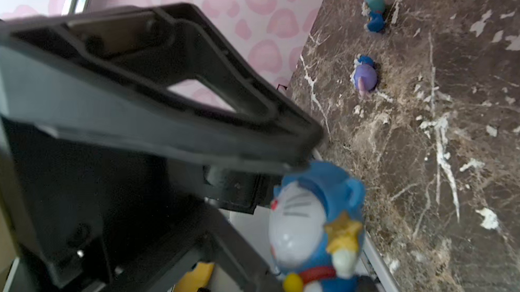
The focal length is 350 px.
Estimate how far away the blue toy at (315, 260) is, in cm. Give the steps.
Physical size ≈ 2.1 cm
Endpoints: (273, 258), (356, 262)
Size in pixels = √((356 − 273)² + (262 − 258)²) = 83 px
Distance = focal length × physical size / size in pixels = 350 × 2.1 / 83 = 8.9 cm
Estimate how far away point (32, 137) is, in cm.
10.0
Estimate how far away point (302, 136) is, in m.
0.090
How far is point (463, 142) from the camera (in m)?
0.267
